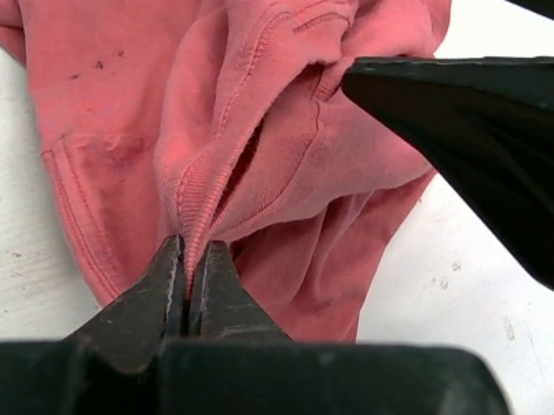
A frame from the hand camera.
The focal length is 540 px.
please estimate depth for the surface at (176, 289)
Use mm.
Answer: Roughly 106 mm.
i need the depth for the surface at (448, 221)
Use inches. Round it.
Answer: Roughly 15 in.
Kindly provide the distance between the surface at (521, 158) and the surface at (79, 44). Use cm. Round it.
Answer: Roughly 23 cm.
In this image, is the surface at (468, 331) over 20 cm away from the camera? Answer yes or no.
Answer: Yes.
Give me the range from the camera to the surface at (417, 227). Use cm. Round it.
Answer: Roughly 36 cm.
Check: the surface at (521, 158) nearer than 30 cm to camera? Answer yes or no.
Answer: Yes.
